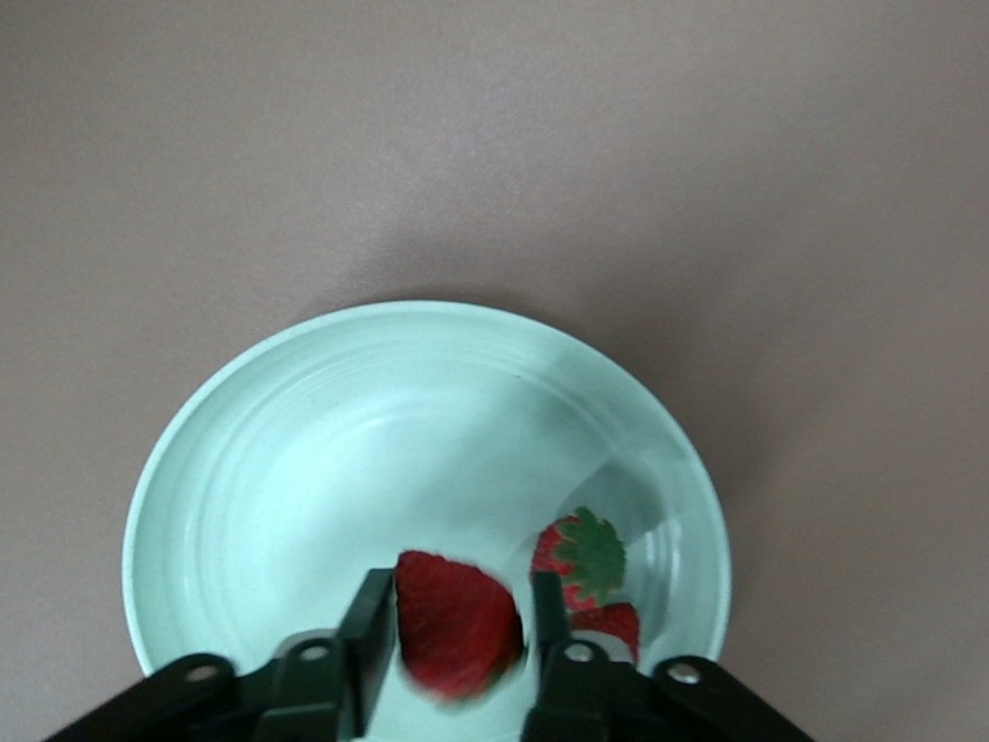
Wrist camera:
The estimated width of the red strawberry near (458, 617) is one inch.
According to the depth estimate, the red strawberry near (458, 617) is five inches from the camera.
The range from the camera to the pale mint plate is eight inches.
